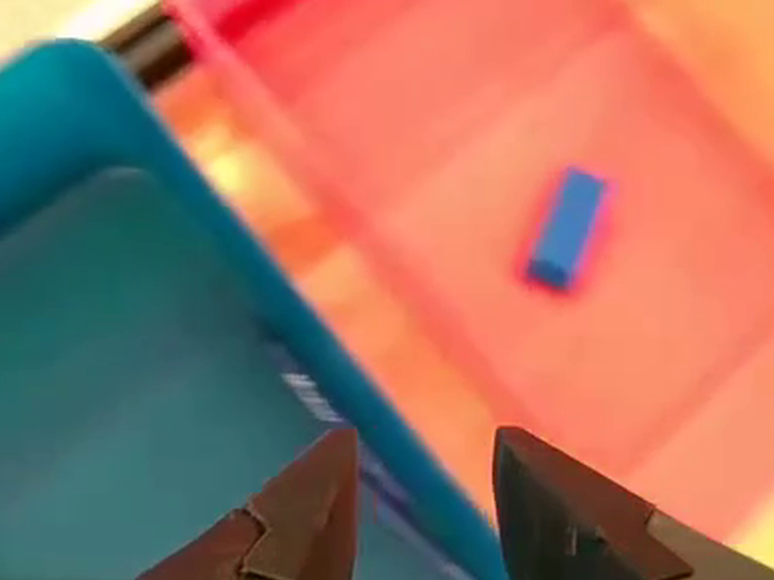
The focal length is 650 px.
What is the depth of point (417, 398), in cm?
24.9
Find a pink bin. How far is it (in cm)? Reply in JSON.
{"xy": [733, 324], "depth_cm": 26.6}
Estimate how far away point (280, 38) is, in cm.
26.4
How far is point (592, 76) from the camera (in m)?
0.28
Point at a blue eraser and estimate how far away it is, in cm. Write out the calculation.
Pixel: (566, 227)
Edges: (545, 285), (589, 174)
Size in the image = sqrt((589 - 545)**2 + (285 - 174)**2) = 119 px
Physical size ~ 4.9 cm
Distance from the camera = focal length * physical size / size in the image = 650 * 4.9 / 119 = 26.8 cm
